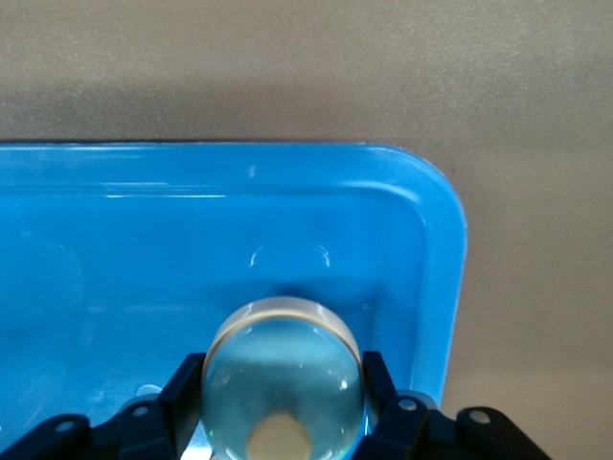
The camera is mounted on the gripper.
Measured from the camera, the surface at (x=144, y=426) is 10.2 cm away.
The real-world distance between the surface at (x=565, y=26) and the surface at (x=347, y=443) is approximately 16.7 cm.
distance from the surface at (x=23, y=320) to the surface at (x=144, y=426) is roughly 11.9 cm
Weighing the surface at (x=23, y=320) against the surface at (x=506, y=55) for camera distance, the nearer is the surface at (x=506, y=55).
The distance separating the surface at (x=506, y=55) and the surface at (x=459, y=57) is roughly 1.7 cm.
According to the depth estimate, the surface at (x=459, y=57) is 13.7 cm from the camera.
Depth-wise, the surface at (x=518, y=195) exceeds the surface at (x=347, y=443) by 3.1 cm.
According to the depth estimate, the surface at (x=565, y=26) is 13.3 cm from the camera.
